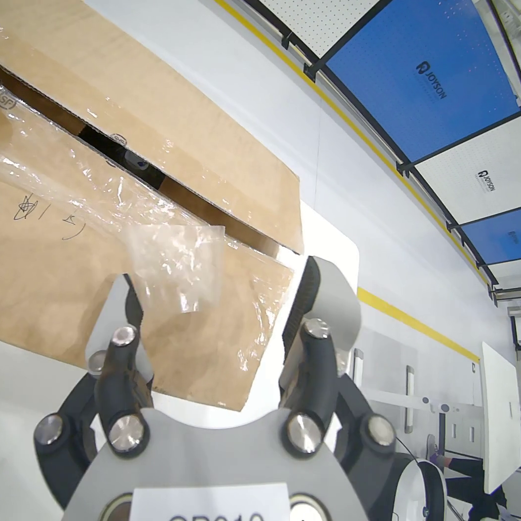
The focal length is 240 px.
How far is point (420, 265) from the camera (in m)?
2.252
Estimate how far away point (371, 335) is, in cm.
160.4
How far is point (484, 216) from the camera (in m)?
2.559
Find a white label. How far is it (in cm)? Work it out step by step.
Location: (245, 502)
Edges: (132, 502), (289, 502)
Apparent size = 289 - 132 = 157 px
Actual size ≈ 3.8 cm
Distance = focal length * actual size / apparent size = 240 * 3.8 / 157 = 5.8 cm
